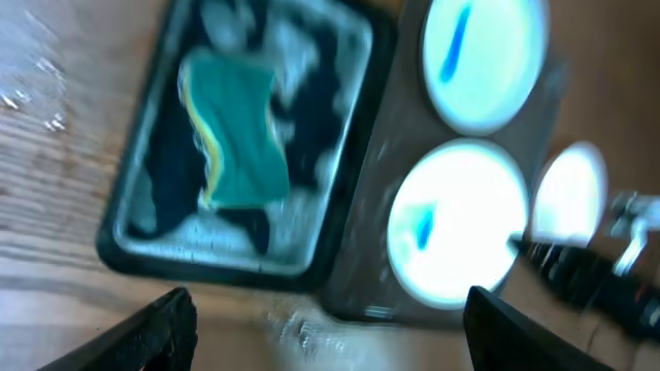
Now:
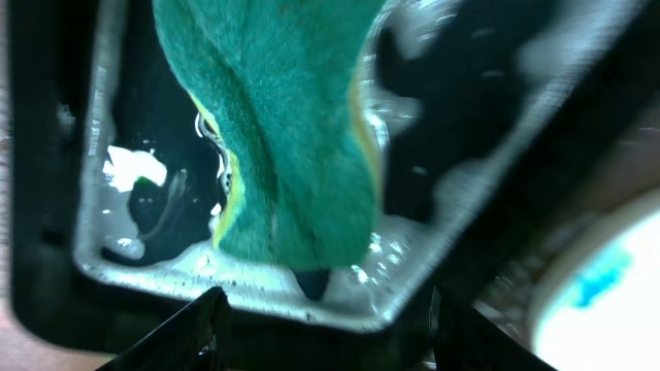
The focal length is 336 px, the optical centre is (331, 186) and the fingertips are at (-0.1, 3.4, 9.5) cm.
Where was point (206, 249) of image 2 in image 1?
[195, 219]
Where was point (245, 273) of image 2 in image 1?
[218, 236]
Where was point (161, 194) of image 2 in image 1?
[170, 184]
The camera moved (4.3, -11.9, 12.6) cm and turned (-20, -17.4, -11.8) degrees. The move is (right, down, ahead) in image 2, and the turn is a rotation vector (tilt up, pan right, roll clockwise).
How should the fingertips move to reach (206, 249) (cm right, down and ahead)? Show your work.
Same point in image 1: (195, 219)
Lens distortion: small
Corrected for the turn = (195, 219) rotated by (20, 17.4, 11.8) degrees = (309, 84)
Shift in y = 84 - 249 = -165 px
Pixels from centre = 84 - 186 = -102 px
Depth = (focal length * move down - pixels from centre * move ahead) / shift = (336 * (-11.9) - (-102) * 12.6) / (-165) = (-3998.4 - (-1285.2)) / (-165) = -2713.2 / (-165) = 16.4 cm
Right of the camera = (x - centre x) * depth / focal length = (206 - 331) * 16.4 / 336 = -6.1 cm
Down from the camera = (y - centre y) * depth / focal length = (249 - 186) * 16.4 / 336 = 3.1 cm
Offset = (right, down, depth) - fingertips = (-6.1, 3.1, 16.4) - (-0.1, 3.4, 9.5) = (-6.0, -0.3, 6.9) cm
Would the fingertips close on that exact spot? no
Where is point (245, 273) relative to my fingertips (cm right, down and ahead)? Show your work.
Same point in image 1: (218, 236)
Lens distortion: small
Corrected for the turn = (218, 236) rotated by (20, 17.4, 11.8) degrees = (328, 105)
Shift in y = 105 - 273 = -168 px
Pixels from centre = 105 - 186 = -81 px
Depth = (focal length * move down - pixels from centre * move ahead) / shift = (336 * (-11.9) - (-81) * 12.6) / (-168) = (-3998.4 - (-1020.6)) / (-168) = -2977.8 / (-168) = 17.7 cm
Right of the camera = (x - centre x) * depth / focal length = (245 - 331) * 17.7 / 336 = -4.5 cm
Down from the camera = (y - centre y) * depth / focal length = (273 - 186) * 17.7 / 336 = 4.6 cm
Offset = (right, down, depth) - fingertips = (-4.5, 4.6, 17.7) - (-0.1, 3.4, 9.5) = (-4.4, 1.2, 8.2) cm
Would the fingertips close on that exact spot? no
